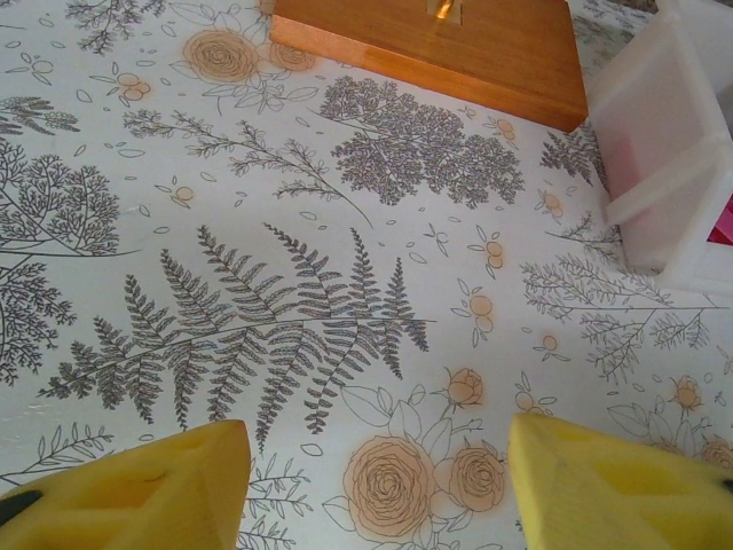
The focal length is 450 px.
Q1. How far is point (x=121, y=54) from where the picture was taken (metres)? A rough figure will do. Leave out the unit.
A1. 0.23

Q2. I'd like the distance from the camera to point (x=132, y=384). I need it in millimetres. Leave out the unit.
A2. 172

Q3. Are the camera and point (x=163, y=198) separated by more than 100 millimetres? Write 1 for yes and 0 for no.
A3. 1

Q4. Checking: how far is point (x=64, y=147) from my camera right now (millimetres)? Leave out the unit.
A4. 202

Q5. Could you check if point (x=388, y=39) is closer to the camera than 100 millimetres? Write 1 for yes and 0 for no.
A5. 0

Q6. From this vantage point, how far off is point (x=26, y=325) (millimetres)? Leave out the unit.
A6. 169

